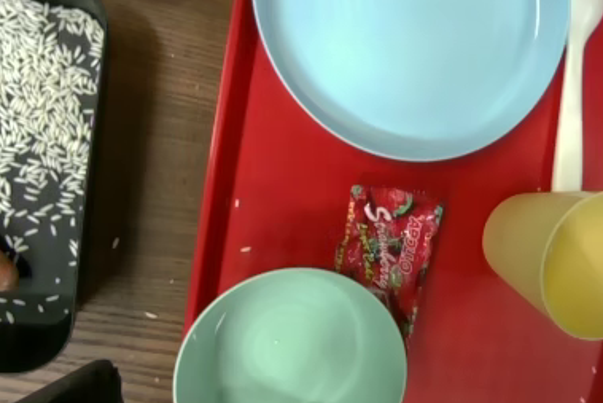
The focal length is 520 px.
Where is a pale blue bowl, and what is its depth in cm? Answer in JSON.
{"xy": [412, 5], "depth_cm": 30.1}
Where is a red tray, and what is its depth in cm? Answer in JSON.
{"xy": [514, 387], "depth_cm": 35.5}
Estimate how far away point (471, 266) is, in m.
0.334
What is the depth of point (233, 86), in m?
0.274
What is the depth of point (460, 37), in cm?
31.0
